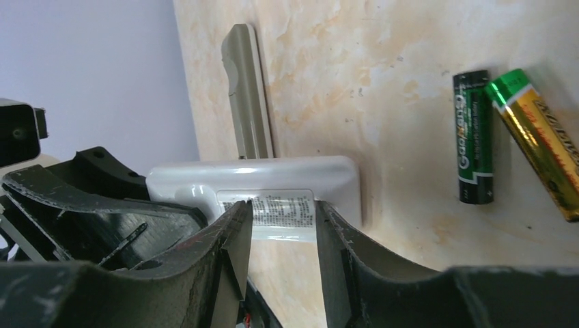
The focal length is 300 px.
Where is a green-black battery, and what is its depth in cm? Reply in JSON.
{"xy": [473, 109], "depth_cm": 9.1}
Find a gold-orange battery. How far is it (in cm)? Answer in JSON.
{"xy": [539, 134], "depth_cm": 7.7}
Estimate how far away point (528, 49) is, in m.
0.08
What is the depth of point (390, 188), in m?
0.14
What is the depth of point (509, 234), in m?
0.10
